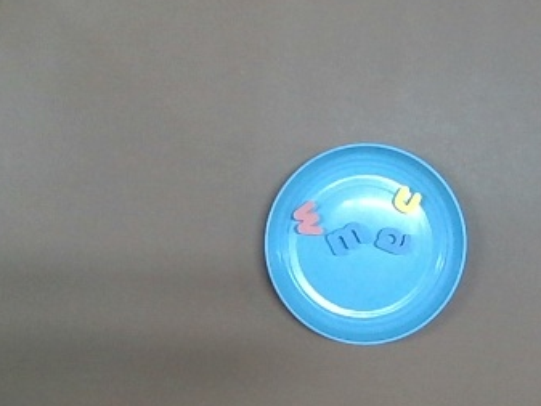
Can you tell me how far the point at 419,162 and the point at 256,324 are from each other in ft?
0.761

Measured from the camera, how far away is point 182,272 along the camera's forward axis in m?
0.641

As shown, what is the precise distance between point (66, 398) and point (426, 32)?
524 millimetres

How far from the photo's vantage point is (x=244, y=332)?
24.99 inches

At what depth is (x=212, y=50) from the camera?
0.638m

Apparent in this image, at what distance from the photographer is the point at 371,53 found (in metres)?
0.624

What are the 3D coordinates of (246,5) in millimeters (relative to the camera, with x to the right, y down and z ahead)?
(-23, -196, 635)

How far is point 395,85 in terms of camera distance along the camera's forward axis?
24.47 inches

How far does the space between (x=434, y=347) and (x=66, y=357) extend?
37.9 centimetres

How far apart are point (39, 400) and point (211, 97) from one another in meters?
0.360

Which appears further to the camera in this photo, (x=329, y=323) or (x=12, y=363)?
(x=12, y=363)

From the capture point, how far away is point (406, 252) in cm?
61.4

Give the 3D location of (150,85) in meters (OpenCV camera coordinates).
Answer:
(-0.120, -0.117, 0.643)

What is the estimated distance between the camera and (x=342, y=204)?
62.1cm

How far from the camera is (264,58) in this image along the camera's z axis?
63.3 centimetres

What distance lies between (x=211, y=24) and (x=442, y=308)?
0.364 metres

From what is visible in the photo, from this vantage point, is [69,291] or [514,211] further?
[69,291]

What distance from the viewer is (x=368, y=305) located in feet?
2.024

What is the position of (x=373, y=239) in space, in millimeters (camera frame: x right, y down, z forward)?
(103, 37, 618)

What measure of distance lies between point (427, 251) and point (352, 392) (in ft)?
0.540
